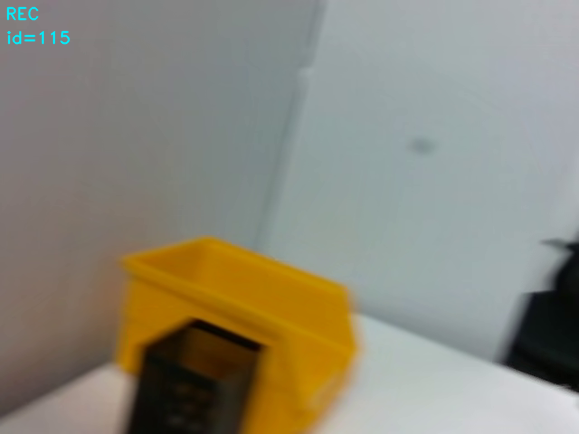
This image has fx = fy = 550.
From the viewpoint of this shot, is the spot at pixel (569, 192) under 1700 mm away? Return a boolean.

false

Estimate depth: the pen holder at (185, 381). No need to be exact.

381 mm

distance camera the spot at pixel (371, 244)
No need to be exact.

836 mm

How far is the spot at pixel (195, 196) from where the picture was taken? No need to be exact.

669 mm

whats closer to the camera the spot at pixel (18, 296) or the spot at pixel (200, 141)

the spot at pixel (18, 296)

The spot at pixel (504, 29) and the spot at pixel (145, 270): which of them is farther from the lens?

the spot at pixel (504, 29)

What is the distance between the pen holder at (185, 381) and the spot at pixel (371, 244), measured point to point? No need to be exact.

503 mm

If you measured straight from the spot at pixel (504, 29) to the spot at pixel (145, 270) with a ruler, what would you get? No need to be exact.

557 mm

